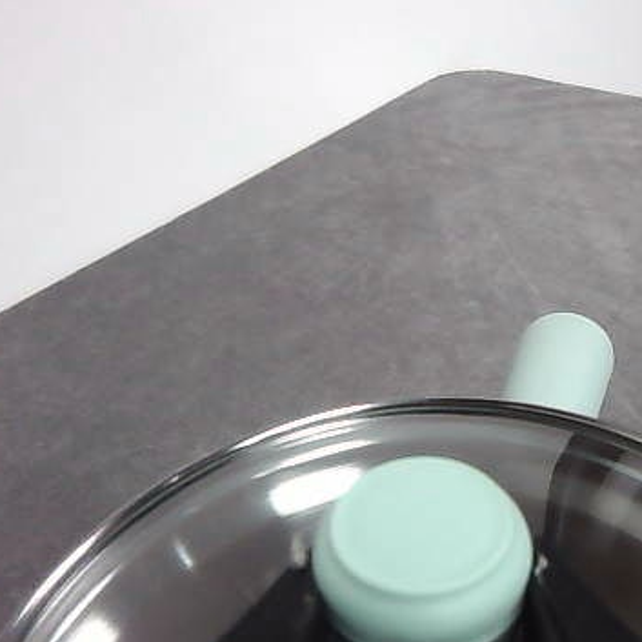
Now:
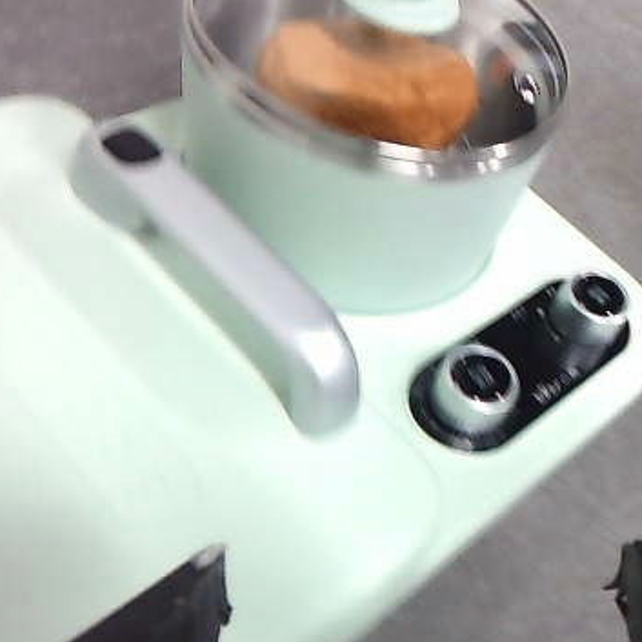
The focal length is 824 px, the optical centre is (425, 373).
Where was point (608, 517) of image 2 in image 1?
out of view
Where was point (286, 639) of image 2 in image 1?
out of view
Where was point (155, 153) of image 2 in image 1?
out of view
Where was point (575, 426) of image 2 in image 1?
out of view
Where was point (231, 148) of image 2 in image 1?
out of view
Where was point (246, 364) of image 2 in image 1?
out of view
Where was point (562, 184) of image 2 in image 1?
out of view
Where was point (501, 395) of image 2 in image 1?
out of view
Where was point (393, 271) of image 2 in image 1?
out of view
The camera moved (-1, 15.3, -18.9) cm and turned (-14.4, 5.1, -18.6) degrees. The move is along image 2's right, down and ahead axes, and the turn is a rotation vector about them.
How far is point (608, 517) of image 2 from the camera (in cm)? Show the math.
Match in image 1: out of view, so can't triangulate
Depth by eye ~ 40.2 cm
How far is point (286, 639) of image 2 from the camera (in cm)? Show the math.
Match in image 1: out of view, so can't triangulate
Depth by eye ~ 24.5 cm
